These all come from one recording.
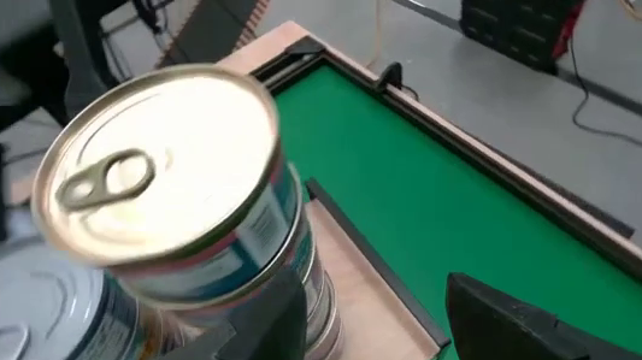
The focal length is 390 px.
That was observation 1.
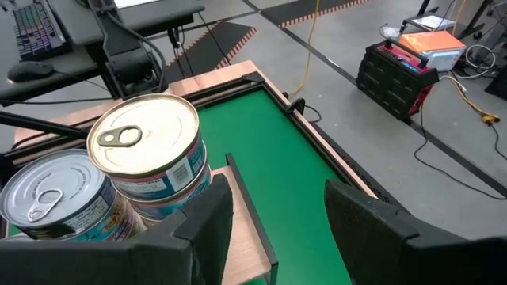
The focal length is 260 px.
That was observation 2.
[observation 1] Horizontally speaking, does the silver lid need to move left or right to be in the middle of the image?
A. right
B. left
A
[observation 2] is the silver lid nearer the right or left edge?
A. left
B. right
A
